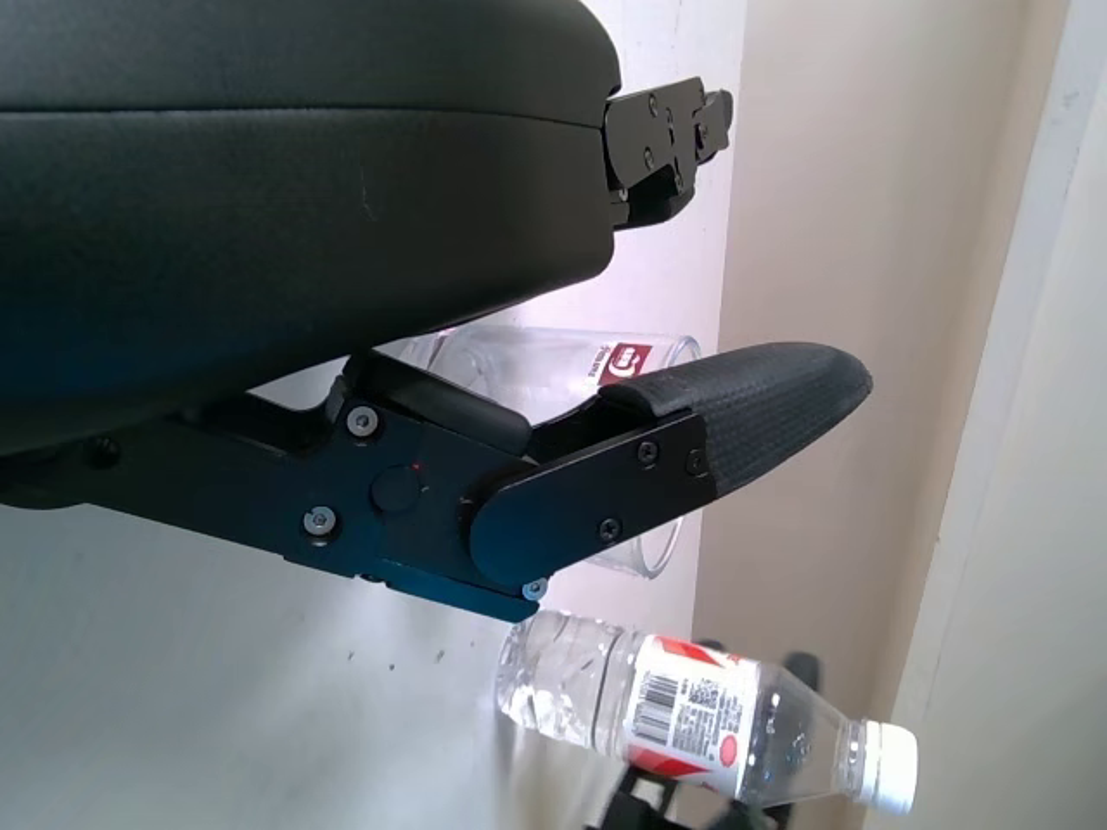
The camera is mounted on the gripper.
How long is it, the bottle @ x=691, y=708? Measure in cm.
18.3 cm.
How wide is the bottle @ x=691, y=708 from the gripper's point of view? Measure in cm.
5.6 cm.
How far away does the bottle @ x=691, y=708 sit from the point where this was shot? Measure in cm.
28.9 cm.
